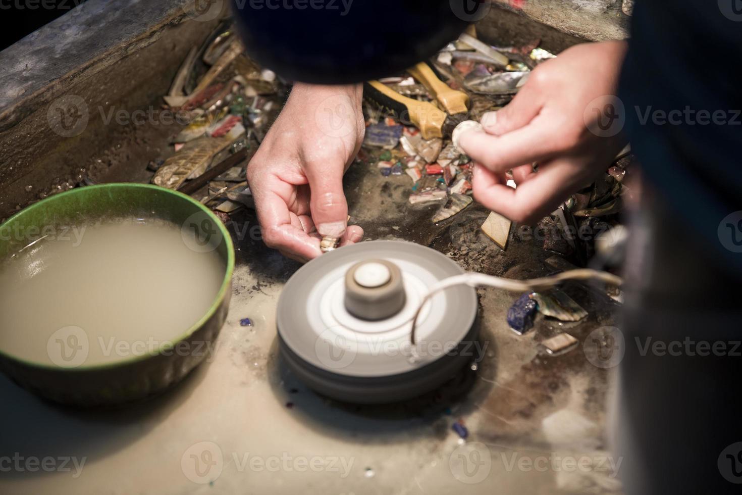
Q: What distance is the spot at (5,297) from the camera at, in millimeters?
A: 829 mm, roughly.
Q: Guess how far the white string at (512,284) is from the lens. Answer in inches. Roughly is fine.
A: It's roughly 29 in from the lens.
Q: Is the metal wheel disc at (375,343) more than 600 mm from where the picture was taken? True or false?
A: true
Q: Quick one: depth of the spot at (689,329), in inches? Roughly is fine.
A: Roughly 26 in.
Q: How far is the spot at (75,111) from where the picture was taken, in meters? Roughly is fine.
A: Looks like 1.01 m.
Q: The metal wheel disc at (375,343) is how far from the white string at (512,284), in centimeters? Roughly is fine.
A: Straight line: 12 cm.
